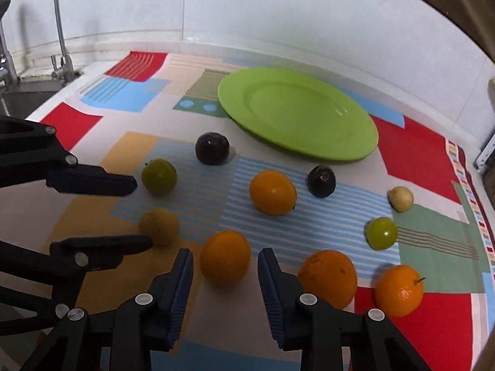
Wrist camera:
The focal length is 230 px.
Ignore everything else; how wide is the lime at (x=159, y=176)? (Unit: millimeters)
28

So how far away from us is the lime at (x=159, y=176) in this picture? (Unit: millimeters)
170

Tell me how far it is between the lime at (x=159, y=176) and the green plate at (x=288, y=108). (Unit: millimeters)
201

